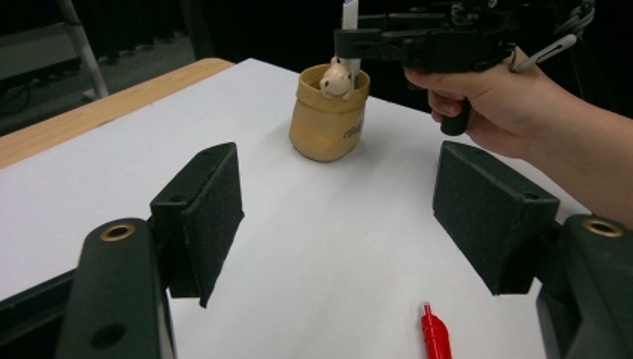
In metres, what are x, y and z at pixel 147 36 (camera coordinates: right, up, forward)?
(-1.164, 0.983, 2.213)

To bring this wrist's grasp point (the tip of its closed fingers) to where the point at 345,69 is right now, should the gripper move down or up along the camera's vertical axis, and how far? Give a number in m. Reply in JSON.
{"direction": "up", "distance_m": 0.093}

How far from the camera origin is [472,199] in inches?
3.61

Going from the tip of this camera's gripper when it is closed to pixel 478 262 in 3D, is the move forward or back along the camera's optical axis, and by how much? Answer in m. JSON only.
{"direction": "back", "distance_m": 0.018}

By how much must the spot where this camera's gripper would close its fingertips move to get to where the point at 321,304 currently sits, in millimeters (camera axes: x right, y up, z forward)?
(-1, -92, 119)

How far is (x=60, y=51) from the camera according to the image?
146.5cm

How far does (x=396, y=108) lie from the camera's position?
0.445m

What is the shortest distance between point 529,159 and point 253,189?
0.828 feet

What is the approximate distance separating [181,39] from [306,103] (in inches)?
99.93

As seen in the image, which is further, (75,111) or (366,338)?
(75,111)

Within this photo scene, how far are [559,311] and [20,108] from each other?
2.230 meters

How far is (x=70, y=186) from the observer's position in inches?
11.81

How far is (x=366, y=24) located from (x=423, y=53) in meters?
0.074

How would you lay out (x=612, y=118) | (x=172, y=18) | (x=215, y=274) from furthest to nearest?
(x=172, y=18), (x=612, y=118), (x=215, y=274)

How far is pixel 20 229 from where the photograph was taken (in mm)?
259

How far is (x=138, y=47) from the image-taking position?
7.181 feet

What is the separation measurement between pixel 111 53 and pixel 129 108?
2048 millimetres

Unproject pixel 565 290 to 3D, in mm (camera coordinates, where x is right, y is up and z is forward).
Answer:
(53, -24, 68)

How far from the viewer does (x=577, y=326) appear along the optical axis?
0.065m

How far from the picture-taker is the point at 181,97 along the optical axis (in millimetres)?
438

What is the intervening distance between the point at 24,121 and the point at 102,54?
0.694 m

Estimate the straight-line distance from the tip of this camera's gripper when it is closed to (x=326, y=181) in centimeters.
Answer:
21.7

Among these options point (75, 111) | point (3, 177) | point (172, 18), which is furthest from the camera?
point (172, 18)

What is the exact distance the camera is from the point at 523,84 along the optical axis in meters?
0.250

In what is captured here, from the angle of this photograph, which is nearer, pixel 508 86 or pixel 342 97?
pixel 508 86

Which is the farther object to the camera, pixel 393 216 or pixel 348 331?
pixel 393 216

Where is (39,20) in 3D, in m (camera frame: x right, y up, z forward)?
(-1.426, 0.821, 1.661)
